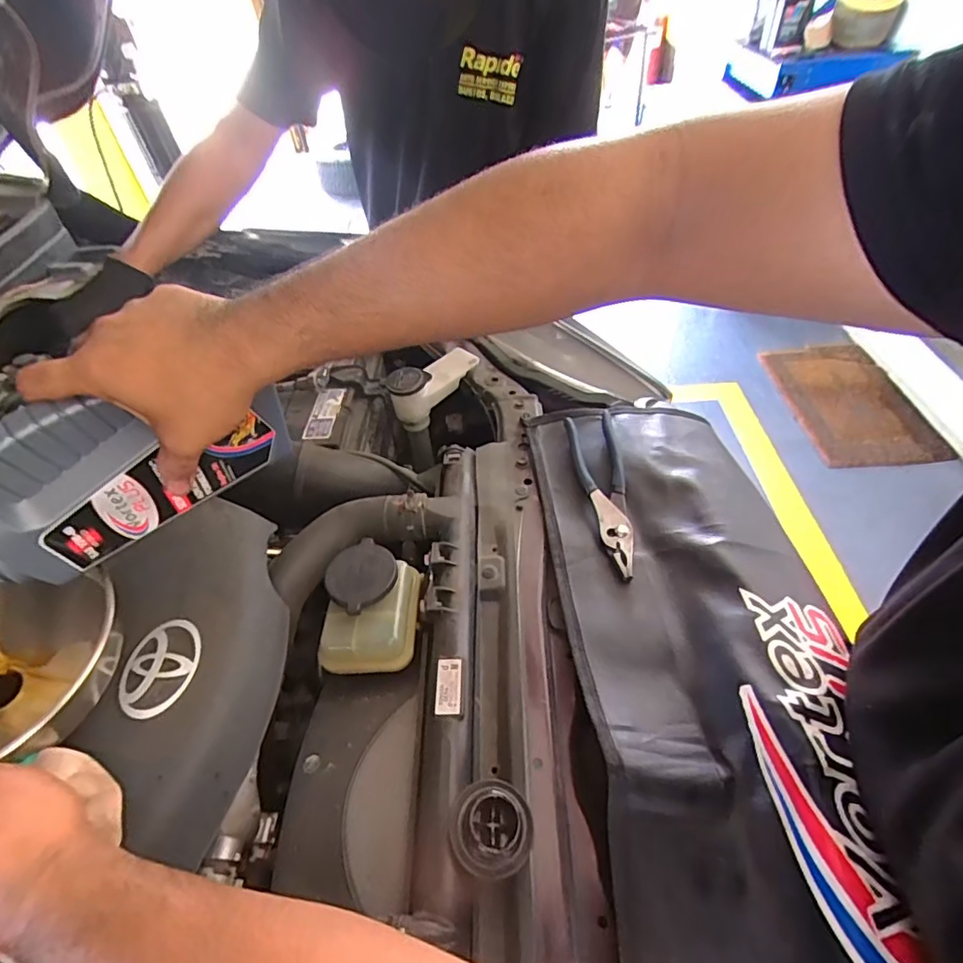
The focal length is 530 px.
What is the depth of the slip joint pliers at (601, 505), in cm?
54.9
